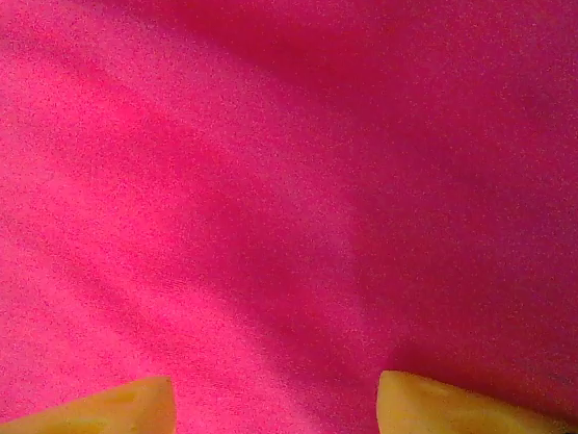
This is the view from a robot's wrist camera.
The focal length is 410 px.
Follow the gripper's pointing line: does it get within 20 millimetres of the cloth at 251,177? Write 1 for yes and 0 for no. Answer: 0
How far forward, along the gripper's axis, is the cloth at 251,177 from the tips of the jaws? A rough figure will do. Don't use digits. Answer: thirty-three millimetres
